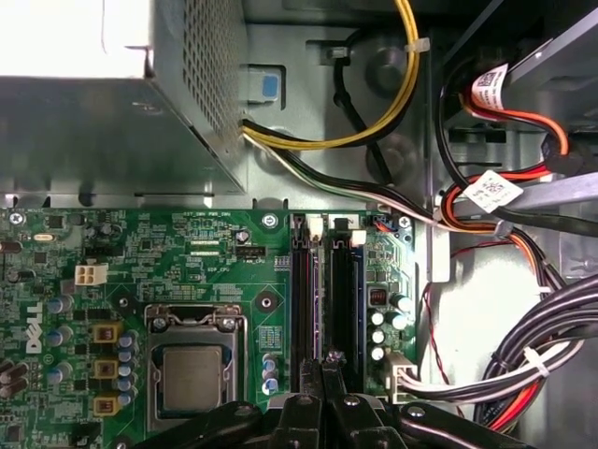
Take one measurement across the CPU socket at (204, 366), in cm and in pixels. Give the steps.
True size ≈ 5.0 cm
Endpoints: (148, 368), (247, 366)
Size in the image = √((247 - 148)² + (368 - 366)²) = 99 px
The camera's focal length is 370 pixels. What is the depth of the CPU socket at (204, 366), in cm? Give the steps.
Distance = focal length × true size / size in the image = 370 × 5.0 / 99 = 18.7 cm
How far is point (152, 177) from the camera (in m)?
0.15
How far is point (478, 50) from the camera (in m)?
0.14
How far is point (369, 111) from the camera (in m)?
0.21
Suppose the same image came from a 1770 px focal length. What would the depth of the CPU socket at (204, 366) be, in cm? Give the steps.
Distance = focal length × true size / size in the image = 1770 × 5.0 / 99 = 89.4 cm
